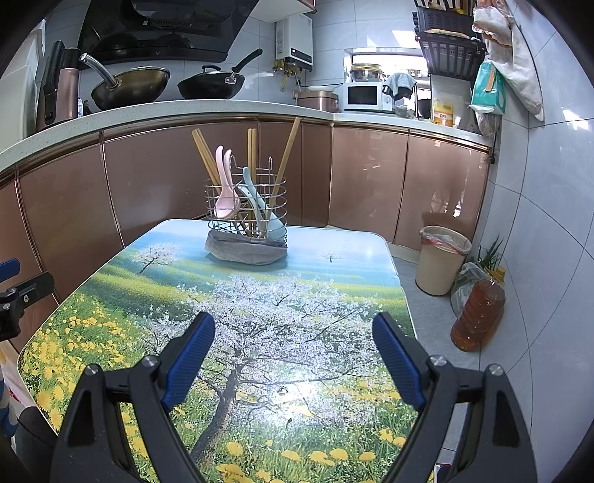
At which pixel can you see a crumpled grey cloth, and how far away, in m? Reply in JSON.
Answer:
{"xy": [244, 251], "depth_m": 0.381}

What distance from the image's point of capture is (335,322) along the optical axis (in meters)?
0.281

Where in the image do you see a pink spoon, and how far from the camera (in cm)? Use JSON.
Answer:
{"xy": [225, 186], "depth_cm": 37.9}

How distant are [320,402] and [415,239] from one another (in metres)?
1.198

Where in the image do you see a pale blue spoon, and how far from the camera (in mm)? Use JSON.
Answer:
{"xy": [274, 226], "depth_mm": 380}

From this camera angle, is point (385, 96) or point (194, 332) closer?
point (194, 332)

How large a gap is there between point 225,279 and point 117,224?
0.400 metres

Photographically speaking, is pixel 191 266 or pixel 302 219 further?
pixel 302 219

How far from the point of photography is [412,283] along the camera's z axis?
1080 millimetres

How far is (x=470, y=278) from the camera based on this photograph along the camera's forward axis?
798 mm

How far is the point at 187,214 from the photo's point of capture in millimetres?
660

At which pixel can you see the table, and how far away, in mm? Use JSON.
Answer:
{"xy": [383, 261], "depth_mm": 410}

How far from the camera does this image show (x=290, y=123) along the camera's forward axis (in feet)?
2.974

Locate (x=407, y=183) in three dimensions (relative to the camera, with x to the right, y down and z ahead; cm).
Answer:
(60.2, -35.6, 107.4)

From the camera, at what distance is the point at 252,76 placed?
4.040 ft

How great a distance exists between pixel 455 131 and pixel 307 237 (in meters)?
0.976

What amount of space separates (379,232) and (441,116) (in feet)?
3.164

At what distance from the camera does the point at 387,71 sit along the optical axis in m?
1.305

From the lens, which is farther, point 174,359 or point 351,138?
point 351,138

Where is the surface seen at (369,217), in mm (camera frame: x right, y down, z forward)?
(446, -194, 1298)

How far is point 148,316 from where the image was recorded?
274 millimetres
